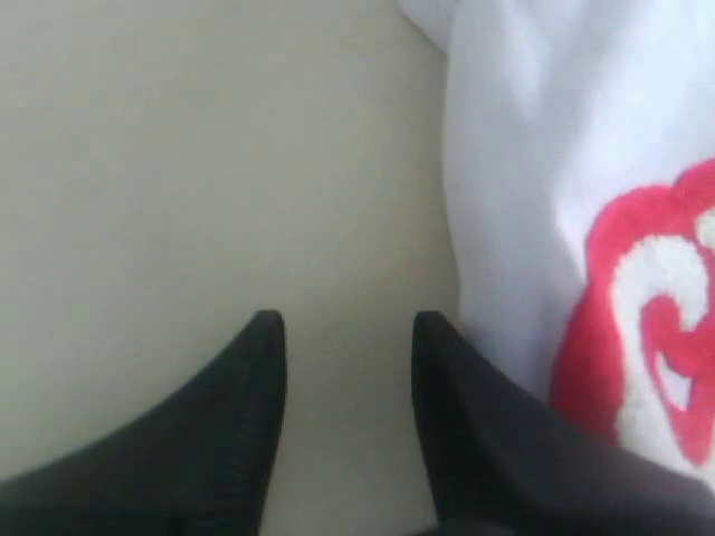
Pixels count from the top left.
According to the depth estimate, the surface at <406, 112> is 139 mm from the camera.
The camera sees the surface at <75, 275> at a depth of 123 mm.
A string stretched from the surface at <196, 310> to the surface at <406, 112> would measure 71 mm.
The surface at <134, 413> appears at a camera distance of 124 mm.
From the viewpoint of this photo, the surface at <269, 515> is 127 mm away.
